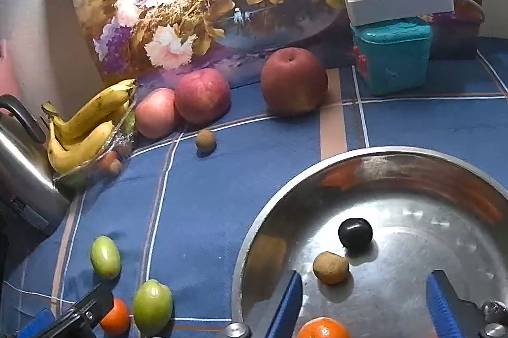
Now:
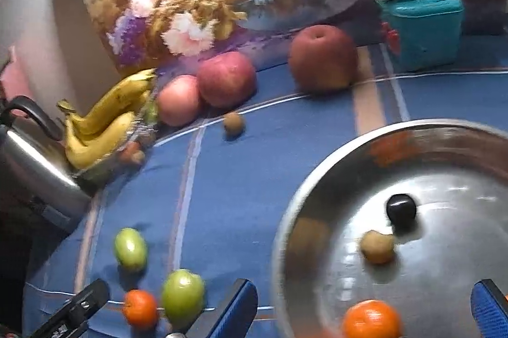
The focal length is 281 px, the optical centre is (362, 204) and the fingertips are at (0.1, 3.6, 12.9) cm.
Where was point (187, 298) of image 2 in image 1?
[157, 307]
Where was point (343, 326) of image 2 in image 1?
out of view
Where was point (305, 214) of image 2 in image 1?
[265, 234]
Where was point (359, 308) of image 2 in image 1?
[312, 325]
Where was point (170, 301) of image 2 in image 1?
[141, 309]
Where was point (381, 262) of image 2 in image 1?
[334, 283]
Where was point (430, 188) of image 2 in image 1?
[387, 212]
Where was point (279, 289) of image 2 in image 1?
[239, 303]
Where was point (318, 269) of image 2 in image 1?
[275, 286]
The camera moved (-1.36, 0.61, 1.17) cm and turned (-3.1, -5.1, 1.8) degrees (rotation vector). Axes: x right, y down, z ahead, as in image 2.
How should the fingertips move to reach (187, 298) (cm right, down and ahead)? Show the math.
Same point in image 1: (157, 307)
Lens distortion: too large to triangulate
Estimated depth ≈ 17.9 cm
Right of the camera ≈ -13.5 cm
Down from the camera ≈ 7.3 cm
From the fingertips = (right, down, depth) - fingertips = (-13.5, 7.3, 17.9) - (0.1, 3.6, 12.9) = (-13.6, 3.7, 5.0) cm
Would closing now pinch that exact spot? no
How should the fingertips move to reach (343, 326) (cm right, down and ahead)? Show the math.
Same point in image 1: out of view, so can't triangulate
Estimated depth ≈ 16.3 cm
Right of the camera ≈ -1.1 cm
Down from the camera ≈ 7.6 cm
From the fingertips = (right, down, depth) - fingertips = (-1.1, 7.6, 16.3) - (0.1, 3.6, 12.9) = (-1.2, 4.0, 3.4) cm
Would closing now pinch that exact spot? no
